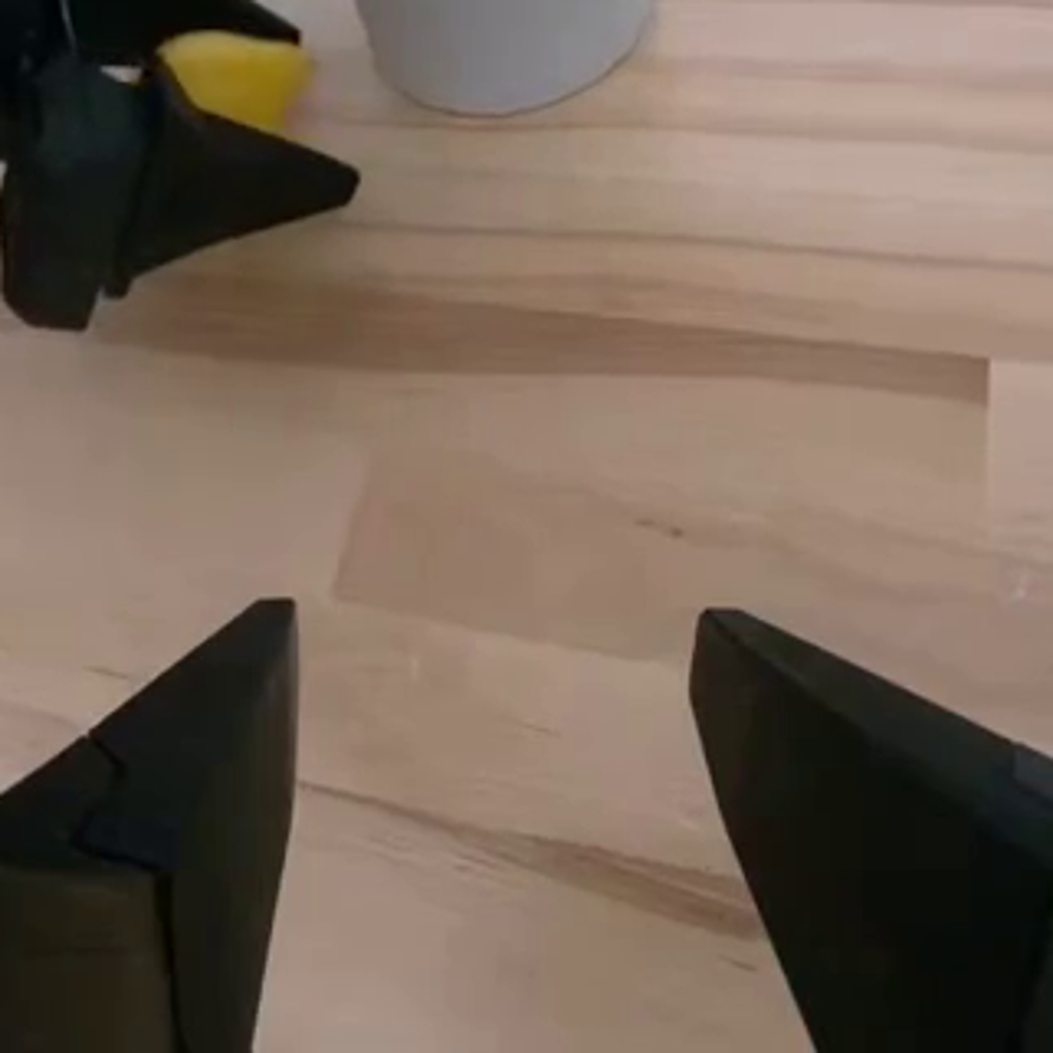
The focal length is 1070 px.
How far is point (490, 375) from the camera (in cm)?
29.8
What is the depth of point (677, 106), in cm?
31.7
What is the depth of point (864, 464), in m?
0.26
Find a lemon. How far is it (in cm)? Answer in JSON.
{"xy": [234, 77], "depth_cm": 33.5}
